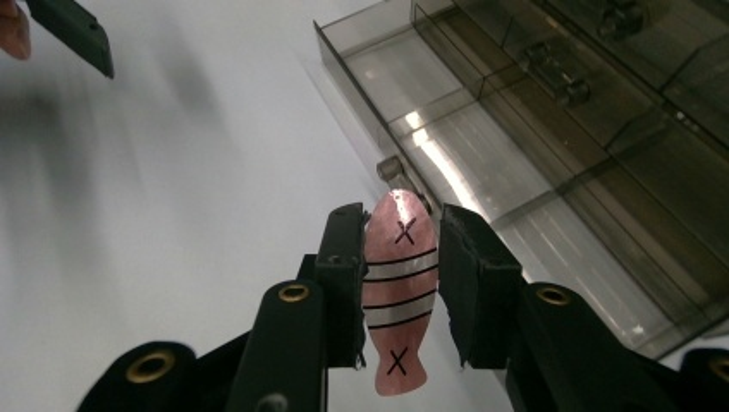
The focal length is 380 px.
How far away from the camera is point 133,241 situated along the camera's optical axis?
191 mm

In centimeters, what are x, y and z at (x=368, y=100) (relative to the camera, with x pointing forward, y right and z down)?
(18.5, 0.2, -5.2)

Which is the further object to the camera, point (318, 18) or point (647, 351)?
point (318, 18)

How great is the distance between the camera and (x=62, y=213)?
0.201 m

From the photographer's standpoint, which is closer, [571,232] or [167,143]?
[571,232]

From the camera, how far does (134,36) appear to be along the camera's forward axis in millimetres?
264

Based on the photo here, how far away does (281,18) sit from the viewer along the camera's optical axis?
10.43 inches

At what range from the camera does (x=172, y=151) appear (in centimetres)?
21.6

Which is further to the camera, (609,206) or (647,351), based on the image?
(609,206)

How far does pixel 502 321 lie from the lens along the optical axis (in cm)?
7.0

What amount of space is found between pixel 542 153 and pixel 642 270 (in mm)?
72

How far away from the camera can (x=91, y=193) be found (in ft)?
0.676

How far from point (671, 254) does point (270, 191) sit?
7.66 inches

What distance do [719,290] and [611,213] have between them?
0.051 metres

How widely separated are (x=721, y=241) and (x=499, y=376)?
0.120 meters

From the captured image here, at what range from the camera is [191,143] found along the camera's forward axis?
8.58 inches

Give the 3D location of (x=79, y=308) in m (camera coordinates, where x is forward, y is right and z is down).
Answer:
(0.177, -0.136, 0.049)

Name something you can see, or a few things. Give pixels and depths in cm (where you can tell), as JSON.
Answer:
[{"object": "white table", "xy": [172, 224], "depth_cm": 19.4}, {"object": "smoked clear organiser box", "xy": [551, 162]}]
